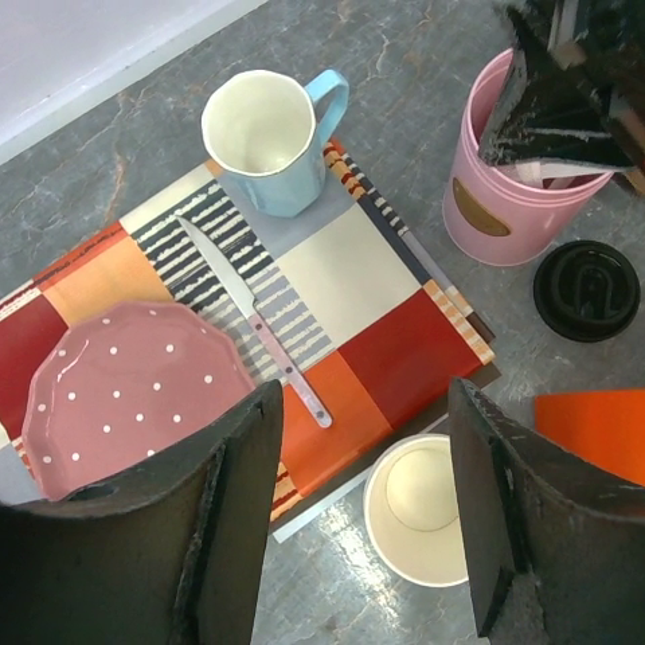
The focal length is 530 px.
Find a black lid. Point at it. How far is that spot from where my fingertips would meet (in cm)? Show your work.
Where the fingertips would meet: at (364, 390), depth ≈ 14.9 cm
Black lid: at (585, 285), depth ≈ 44.1 cm
Ahead = object depth − fingertip depth = 44.1 − 14.9 = 29.2 cm
Right of the fingertips ≈ 18.2 cm
Down from the fingertips ≈ -5.1 cm
Total distance = √(ahead² + right² + down²) = √(29.2² + 18.2² + (-5.1)²) = 34.8 cm
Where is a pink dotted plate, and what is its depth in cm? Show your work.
Pixel: (143, 375)
Edge pixels: (23, 437), (223, 334)
Apparent span = √((223 − 23)² + (437 − 334)²) = 225 px
Actual span ≈ 18.5 cm
Depth = focal length × actual span / apparent span = 530 × 18.5 / 225 = 43.6 cm
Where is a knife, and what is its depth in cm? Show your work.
Pixel: (238, 292)
Edge pixels: (191, 223), (330, 424)
Apparent span = √((330 − 191)² + (424 − 223)²) = 244 px
Actual span ≈ 22.1 cm
Depth = focal length × actual span / apparent span = 530 × 22.1 / 244 = 48.0 cm
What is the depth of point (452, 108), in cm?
49.4
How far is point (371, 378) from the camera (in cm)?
44.8
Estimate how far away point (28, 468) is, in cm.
44.8
